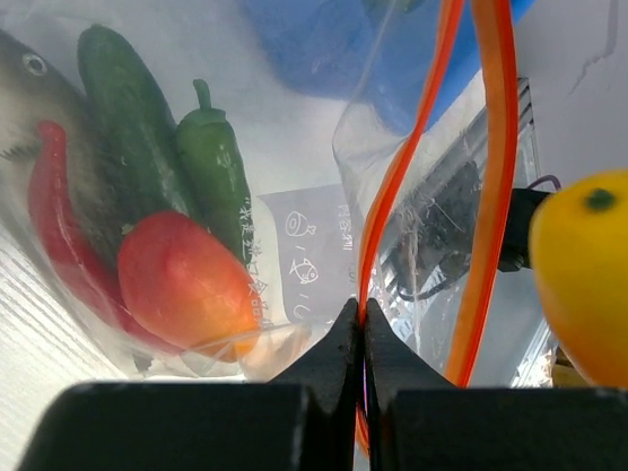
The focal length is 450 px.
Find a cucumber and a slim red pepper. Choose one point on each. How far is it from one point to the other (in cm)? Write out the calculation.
Cucumber: pixel (129, 116), depth ≈ 27.4 cm
Slim red pepper: pixel (57, 228), depth ≈ 25.7 cm
Gap in the image plane ≈ 7.7 cm
Depth gap = 27.4 - 25.7 = 1.7 cm
Distance = √(gap in the image plane² + depth gap²) = √(7.7² + 1.7²) = 7.9 cm
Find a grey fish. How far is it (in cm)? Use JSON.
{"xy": [22, 104], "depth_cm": 23.8}
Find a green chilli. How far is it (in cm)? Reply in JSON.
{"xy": [214, 165], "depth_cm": 31.2}
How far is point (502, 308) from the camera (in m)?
0.785
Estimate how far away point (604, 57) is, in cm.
61.4
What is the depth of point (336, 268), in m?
0.414
